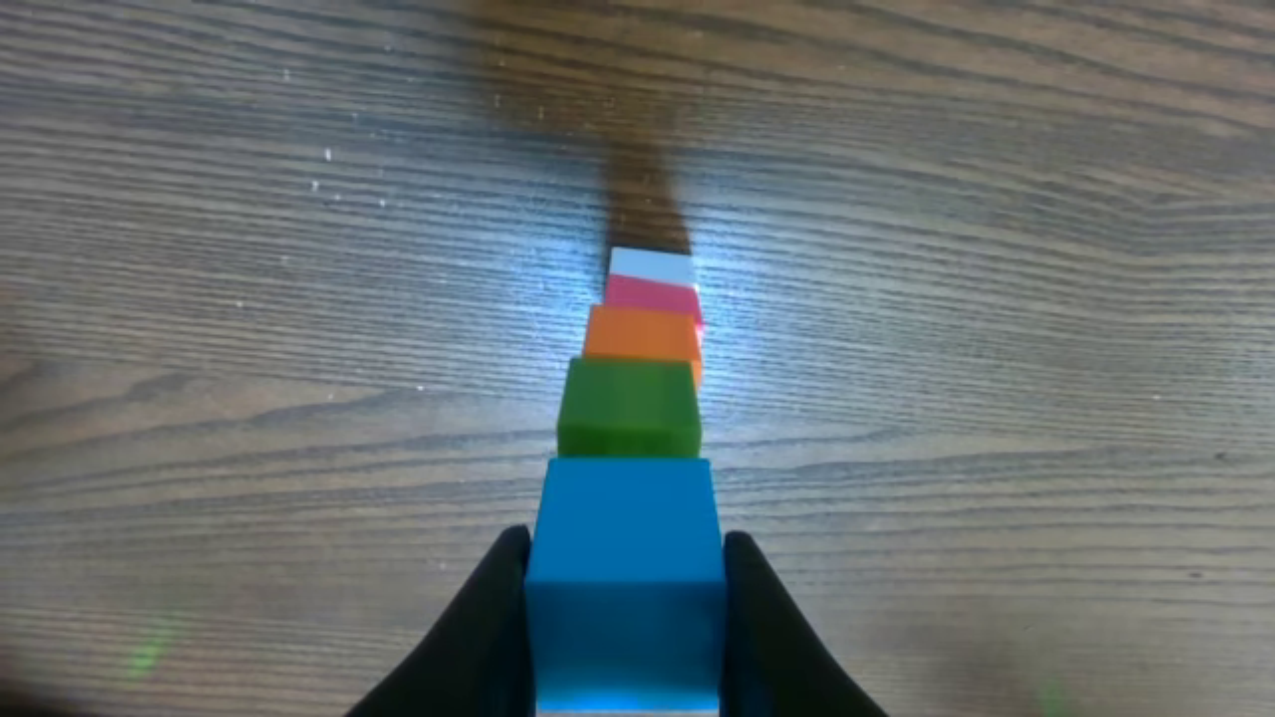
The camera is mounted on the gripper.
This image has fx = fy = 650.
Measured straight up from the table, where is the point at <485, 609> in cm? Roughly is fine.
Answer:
15
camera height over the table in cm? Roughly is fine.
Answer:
20
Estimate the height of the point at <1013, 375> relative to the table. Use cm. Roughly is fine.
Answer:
0
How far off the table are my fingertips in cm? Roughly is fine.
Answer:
13
